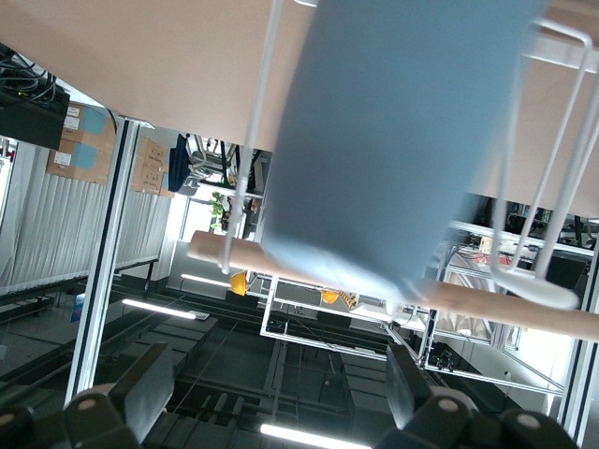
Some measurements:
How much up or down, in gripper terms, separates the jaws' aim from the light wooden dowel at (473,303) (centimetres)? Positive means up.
2.8
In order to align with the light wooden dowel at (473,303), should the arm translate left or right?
right
